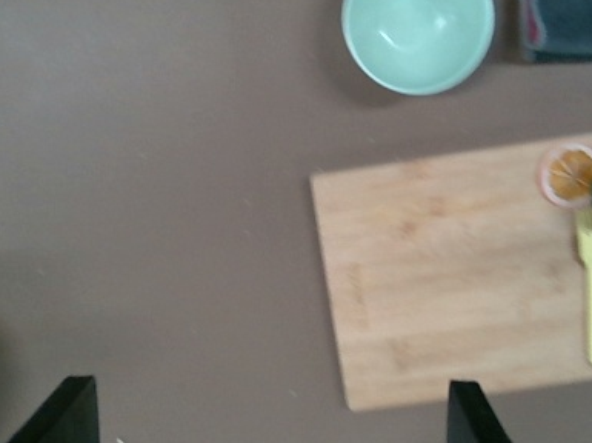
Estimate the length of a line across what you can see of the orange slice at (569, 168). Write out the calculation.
True size ≈ 5.8 cm
Opposite edges: (556, 205), (579, 144)
Size in pixels = √((579 − 556)² + (205 − 144)²) = 65 px
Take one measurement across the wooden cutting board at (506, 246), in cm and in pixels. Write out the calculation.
True size ≈ 23.9 cm
Opposite edges: (491, 149), (528, 388)
Size in pixels = √((528 − 491)² + (388 − 149)²) = 242 px
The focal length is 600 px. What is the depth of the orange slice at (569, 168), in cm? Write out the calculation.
Depth = focal length × true size ÷ size in pixels = 600 × 5.8 ÷ 65 = 53.5 cm
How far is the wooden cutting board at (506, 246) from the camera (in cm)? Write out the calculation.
Depth = focal length × true size ÷ size in pixels = 600 × 23.9 ÷ 242 = 59.3 cm
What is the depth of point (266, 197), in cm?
56.5
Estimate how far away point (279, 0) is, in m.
0.534
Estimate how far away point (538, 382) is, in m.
0.578
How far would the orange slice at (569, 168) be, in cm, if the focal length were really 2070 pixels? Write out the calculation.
Depth = focal length × true size ÷ size in pixels = 2070 × 5.8 ÷ 65 = 184.7 cm
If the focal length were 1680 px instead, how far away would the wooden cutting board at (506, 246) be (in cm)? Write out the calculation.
Depth = focal length × true size ÷ size in pixels = 1680 × 23.9 ÷ 242 = 165.9 cm
